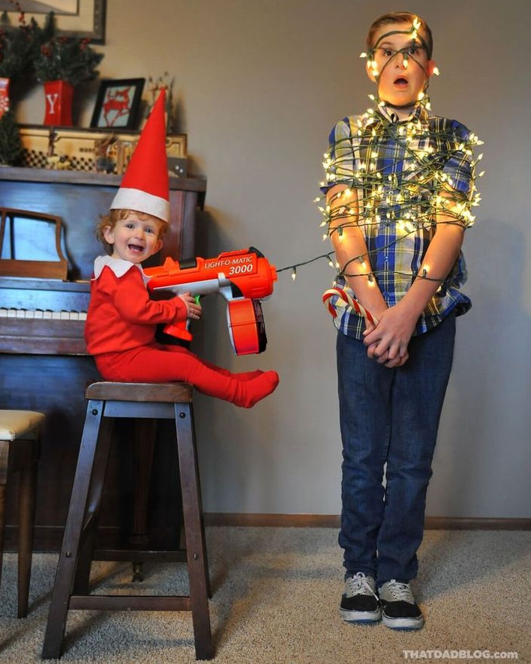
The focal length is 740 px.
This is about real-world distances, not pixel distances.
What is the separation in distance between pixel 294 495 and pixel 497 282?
1.06 m

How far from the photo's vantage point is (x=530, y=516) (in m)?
2.72

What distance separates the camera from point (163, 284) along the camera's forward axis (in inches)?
66.7

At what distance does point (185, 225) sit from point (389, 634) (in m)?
1.22

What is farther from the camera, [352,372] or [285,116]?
[285,116]

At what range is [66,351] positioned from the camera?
6.39ft

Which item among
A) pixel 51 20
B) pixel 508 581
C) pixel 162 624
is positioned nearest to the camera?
pixel 162 624

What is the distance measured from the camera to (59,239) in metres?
2.15

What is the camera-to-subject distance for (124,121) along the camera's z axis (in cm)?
248

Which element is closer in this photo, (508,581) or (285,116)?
(508,581)

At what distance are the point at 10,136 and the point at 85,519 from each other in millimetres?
1270

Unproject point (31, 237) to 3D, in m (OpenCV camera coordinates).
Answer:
(-0.71, -0.28, 2.25)

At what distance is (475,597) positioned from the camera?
6.21 ft

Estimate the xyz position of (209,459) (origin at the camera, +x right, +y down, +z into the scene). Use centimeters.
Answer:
(-20, 45, 261)

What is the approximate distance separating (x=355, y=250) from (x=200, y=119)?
3.85ft

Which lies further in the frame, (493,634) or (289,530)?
(289,530)

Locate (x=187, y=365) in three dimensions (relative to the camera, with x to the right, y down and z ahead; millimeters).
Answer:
(-176, 76, 1683)

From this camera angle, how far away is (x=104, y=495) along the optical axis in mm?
2167

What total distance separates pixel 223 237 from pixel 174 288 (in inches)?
36.9

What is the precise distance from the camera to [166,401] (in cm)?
151

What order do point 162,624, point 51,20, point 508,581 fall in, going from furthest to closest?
point 51,20, point 508,581, point 162,624

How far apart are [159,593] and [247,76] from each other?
5.71 feet

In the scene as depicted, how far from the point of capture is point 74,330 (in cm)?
195
